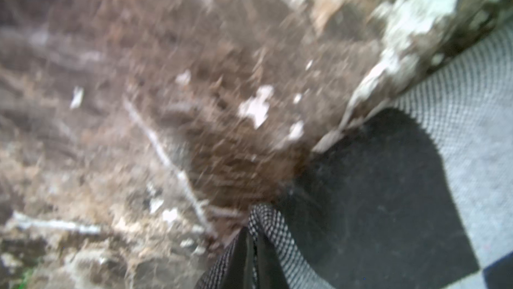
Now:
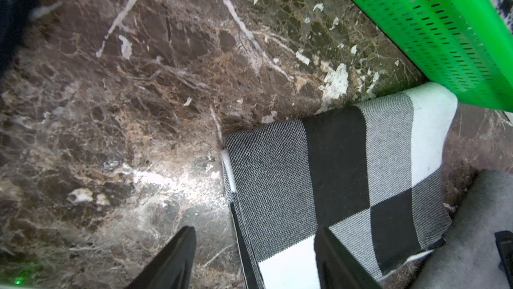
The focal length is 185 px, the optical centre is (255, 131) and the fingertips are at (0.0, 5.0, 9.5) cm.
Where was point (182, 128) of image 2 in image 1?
[86, 148]
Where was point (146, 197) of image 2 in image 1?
[71, 252]
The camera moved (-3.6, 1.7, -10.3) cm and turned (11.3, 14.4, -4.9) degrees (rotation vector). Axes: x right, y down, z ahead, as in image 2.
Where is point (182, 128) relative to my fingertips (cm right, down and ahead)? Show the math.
Match in image 1: (86, 148)
Lens distortion: small
Corrected for the turn = (86, 148) rotated by (-11.3, -14.4, 4.9) degrees = (-41, 176)
Shift in x = -41 − 182 = -223 px
Pixels from centre = -41 − 255 = -296 px
Depth = (focal length × move right − pixels from centre × move ahead) / shift = (185 × (-3.6) − (-296) × (-10.3)) / (-223) = (-666 − 3048.8) / (-223) = -3714.8 / (-223) = 16.7 cm
Right of the camera = (x − centre x) × depth / focal length = (182 − 255) × 16.7 / 185 = -6.6 cm
Down from the camera = (y − centre y) × depth / focal length = (128 − 131) × 16.7 / 185 = -0.3 cm
From the fingertips = (right, down, depth) − fingertips = (-6.6, -0.3, 16.7) − (0.0, 5.0, 9.5) = (-6.6, -5.3, 7.2) cm
Would closing now pinch that exact spot? no
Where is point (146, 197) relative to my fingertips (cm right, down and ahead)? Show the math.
Match in image 1: (71, 252)
Lens distortion: small
Corrected for the turn = (71, 252) rotated by (-11.3, -14.4, 4.9) degrees = (-146, 359)
Shift in x = -146 − 146 = -292 px
Pixels from centre = -146 − 255 = -401 px
Depth = (focal length × move right − pixels from centre × move ahead) / shift = (185 × (-3.6) − (-401) × (-10.3)) / (-292) = (-666 − 4130.3) / (-292) = -4796.3 / (-292) = 16.4 cm
Right of the camera ≈ -9.7 cm
Down from the camera ≈ 5.5 cm
From the fingertips = (right, down, depth) − fingertips = (-9.7, 5.5, 16.4) − (0.0, 5.0, 9.5) = (-9.7, 0.5, 6.9) cm
Would closing now pinch that exact spot? no
